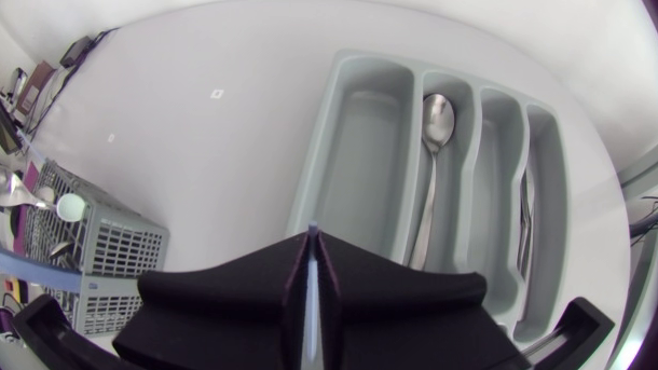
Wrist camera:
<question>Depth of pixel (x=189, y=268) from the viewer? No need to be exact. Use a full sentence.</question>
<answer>Relative to the camera, pixel (x=189, y=268) sits at a depth of 23 cm.</answer>
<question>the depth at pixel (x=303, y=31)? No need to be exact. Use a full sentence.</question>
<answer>Seen from the camera, pixel (x=303, y=31) lies at a depth of 33 cm.</answer>
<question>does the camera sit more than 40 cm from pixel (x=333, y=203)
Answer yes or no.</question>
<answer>No.</answer>
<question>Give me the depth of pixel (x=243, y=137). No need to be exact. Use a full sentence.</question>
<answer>The z-distance from the camera to pixel (x=243, y=137) is 27 cm.</answer>
